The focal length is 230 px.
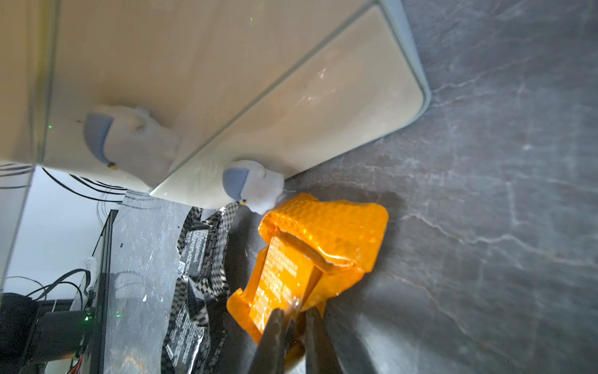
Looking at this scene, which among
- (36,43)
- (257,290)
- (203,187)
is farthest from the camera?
(203,187)

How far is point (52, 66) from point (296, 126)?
81 mm

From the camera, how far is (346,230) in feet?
0.298

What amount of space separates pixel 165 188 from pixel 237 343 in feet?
0.336

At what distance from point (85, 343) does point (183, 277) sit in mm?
332

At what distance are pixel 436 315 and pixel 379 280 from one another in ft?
0.069

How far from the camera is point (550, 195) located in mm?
67

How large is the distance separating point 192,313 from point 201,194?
74 millimetres

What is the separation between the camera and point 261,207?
0.398ft

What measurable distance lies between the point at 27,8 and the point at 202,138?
0.057 m

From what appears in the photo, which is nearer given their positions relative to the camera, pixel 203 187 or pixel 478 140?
pixel 478 140

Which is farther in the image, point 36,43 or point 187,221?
point 187,221

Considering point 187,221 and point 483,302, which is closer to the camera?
point 483,302

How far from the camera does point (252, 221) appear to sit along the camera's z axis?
6.35 inches

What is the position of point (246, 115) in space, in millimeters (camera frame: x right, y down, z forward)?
(-21, -27, 90)

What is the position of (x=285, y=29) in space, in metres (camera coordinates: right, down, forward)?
(-0.004, -0.041, 0.062)

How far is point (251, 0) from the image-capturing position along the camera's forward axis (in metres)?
0.056

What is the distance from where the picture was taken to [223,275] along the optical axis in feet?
0.468

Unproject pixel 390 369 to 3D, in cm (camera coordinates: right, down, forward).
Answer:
(3.3, 6.1, 8.2)

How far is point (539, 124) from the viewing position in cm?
7.3

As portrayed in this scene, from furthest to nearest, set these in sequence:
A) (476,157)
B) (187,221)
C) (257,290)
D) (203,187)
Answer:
(187,221), (203,187), (257,290), (476,157)

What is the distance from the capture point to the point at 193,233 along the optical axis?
0.590 ft

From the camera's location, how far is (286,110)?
0.291 ft
